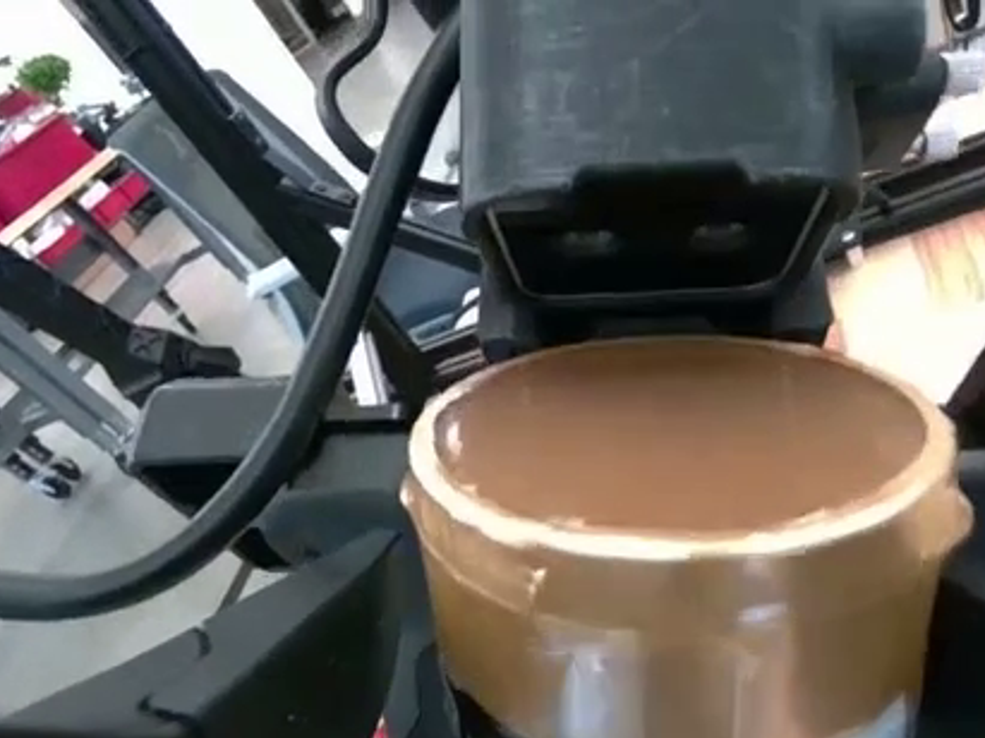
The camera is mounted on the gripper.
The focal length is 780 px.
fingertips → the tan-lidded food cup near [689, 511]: 3.9 cm
